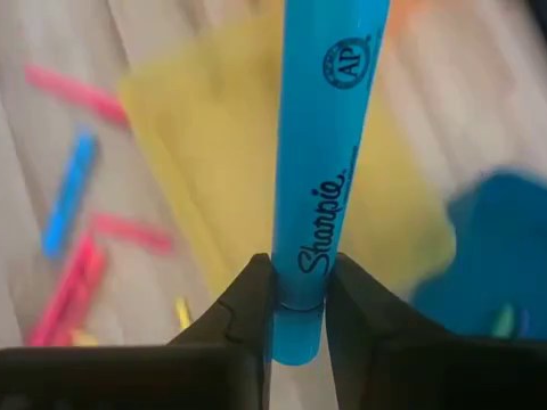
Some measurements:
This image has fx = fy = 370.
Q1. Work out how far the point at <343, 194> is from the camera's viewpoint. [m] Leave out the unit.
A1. 0.081

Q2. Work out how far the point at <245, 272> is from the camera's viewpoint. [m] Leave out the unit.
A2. 0.089

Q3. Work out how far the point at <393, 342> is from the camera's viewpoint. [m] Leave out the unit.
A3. 0.060

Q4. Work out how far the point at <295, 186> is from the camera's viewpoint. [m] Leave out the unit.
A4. 0.080

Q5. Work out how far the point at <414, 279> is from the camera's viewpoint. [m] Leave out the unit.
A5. 0.287

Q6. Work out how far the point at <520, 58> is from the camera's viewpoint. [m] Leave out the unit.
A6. 0.368

